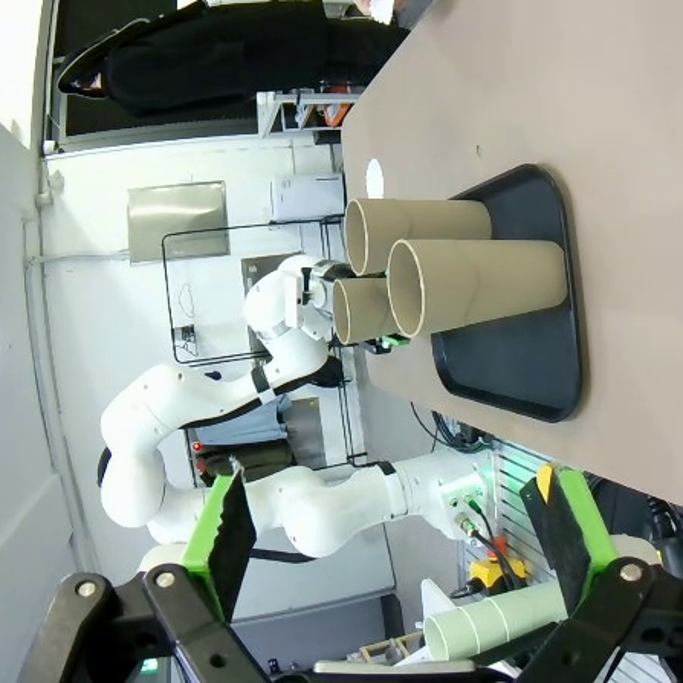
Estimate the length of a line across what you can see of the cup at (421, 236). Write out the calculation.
Physical size ≈ 16.6 cm
Opposite edges: (346, 236), (488, 236)
Apparent size = 488 - 346 = 142 px
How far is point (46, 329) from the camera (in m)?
3.669
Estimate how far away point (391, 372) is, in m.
1.060
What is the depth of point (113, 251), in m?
3.933
